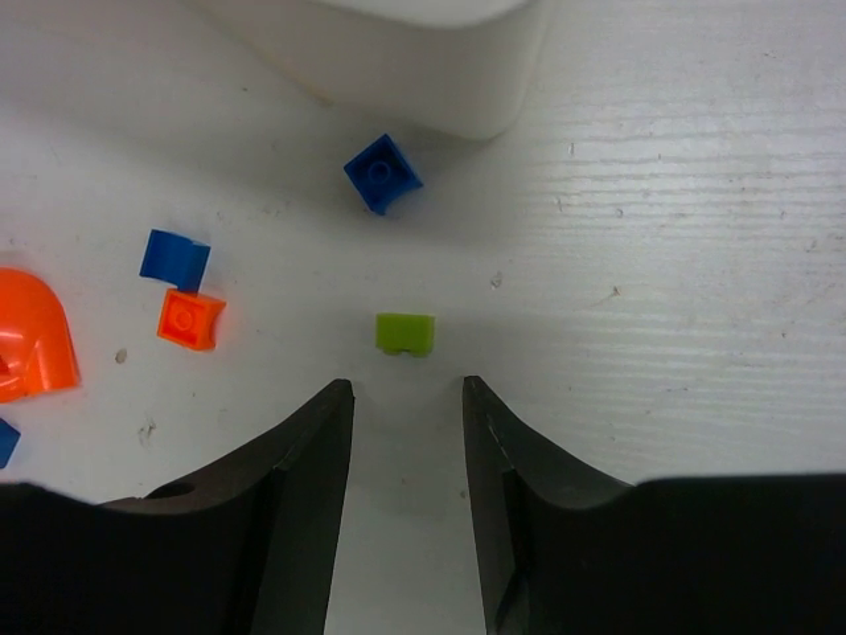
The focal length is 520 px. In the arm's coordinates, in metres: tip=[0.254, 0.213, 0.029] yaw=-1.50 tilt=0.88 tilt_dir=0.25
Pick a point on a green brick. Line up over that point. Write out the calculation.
Green brick: at (401, 334)
Going straight down, the gripper lands at: (414, 384)
Error right in the image ≈ -0.002 m
Error up in the image ≈ 0.015 m
Image right, in the arm's axes = (cos(yaw), sin(yaw)) = (cos(-1.50), sin(-1.50)) = (0.071, -0.997)
Image up, in the arm's axes = (-sin(yaw), cos(yaw)) = (0.997, 0.071)
Move = error right · image right + error up · image up = -0.002 · (0.071, -0.997) + 0.015 · (0.997, 0.071) = (0.015, 0.003) m
New position = tip + move = (0.254, 0.213) + (0.015, 0.003) = (0.269, 0.216) m
Length of the move = √(0.015² + 0.003²) = 0.015 m
Already lined up (within 0.02 m)? 0.015 < 0.02, so yes
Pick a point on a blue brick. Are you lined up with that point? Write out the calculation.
Blue brick: at (380, 172)
Going straight down, the gripper lands at: (414, 384)
Error right in the image ≈ -0.007 m
Error up in the image ≈ 0.061 m
Image right, in the arm's axes = (cos(yaw), sin(yaw)) = (cos(-1.50), sin(-1.50)) = (0.071, -0.997)
Image up, in the arm's axes = (-sin(yaw), cos(yaw)) = (0.997, 0.071)
Move = error right · image right + error up · image up = -0.007 · (0.071, -0.997) + 0.061 · (0.997, 0.071) = (0.060, 0.011) m
New position = tip + move = (0.254, 0.213) + (0.060, 0.011) = (0.314, 0.224) m
Length of the move = √(0.060² + 0.011²) = 0.061 m
Lined up (within 0.02 m)? 0.061 ≥ 0.02, so no
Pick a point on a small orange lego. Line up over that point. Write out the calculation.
Small orange lego: at (189, 314)
Going straight down, the gripper lands at: (414, 384)
Error right in the image ≈ -0.069 m
Error up in the image ≈ 0.022 m
Image right, in the arm's axes = (cos(yaw), sin(yaw)) = (cos(-1.50), sin(-1.50)) = (0.071, -0.997)
Image up, in the arm's axes = (-sin(yaw), cos(yaw)) = (0.997, 0.071)
Move = error right · image right + error up · image up = -0.069 · (0.071, -0.997) + 0.022 · (0.997, 0.071) = (0.017, 0.070) m
New position = tip + move = (0.254, 0.213) + (0.017, 0.070) = (0.271, 0.283) m
Length of the move = √(0.017² + 0.070²) = 0.072 m
Already lined up (within 0.02 m)? 0.072 ≥ 0.02, so no
